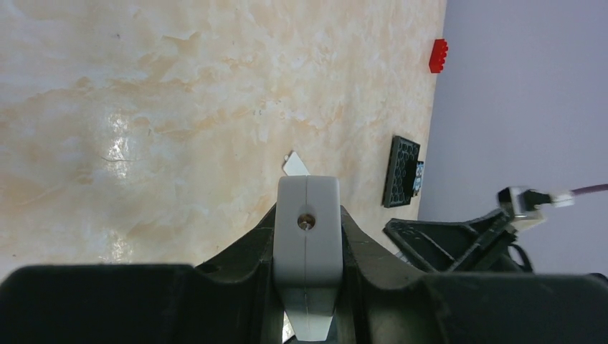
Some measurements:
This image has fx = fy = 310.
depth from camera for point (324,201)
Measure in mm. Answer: Point (324,201) sits about 95 millimetres away.
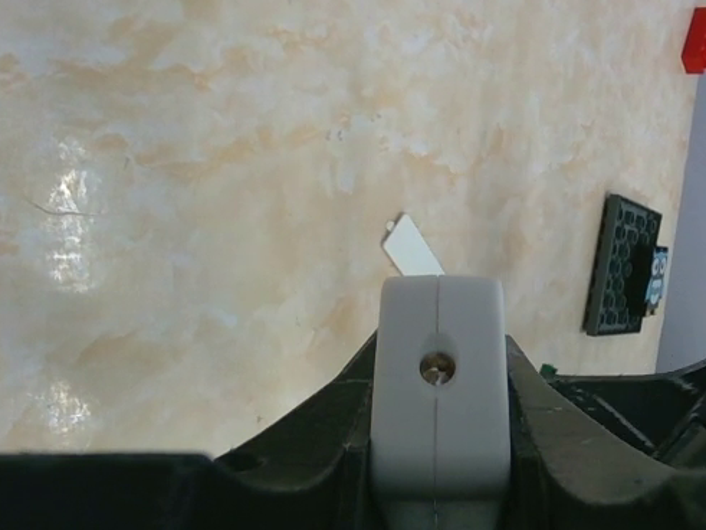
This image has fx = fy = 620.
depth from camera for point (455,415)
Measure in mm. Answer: Point (455,415) sits about 87 millimetres away.
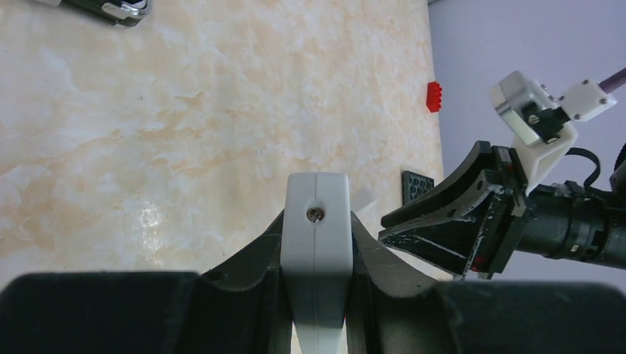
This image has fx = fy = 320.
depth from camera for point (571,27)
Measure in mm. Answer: Point (571,27) sits about 659 millimetres away.
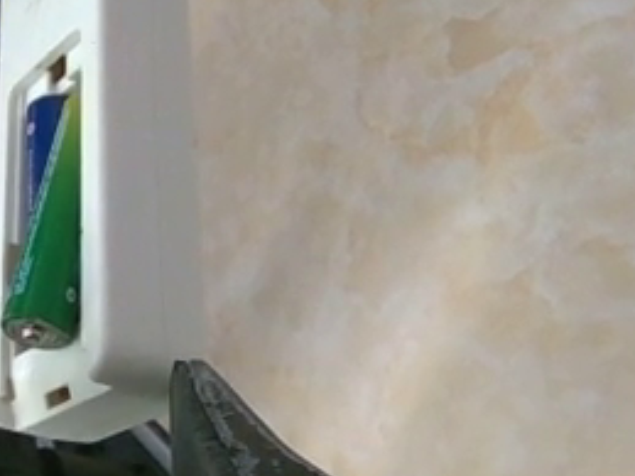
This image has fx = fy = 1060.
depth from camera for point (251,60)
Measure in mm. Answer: Point (251,60) sits about 617 millimetres away.
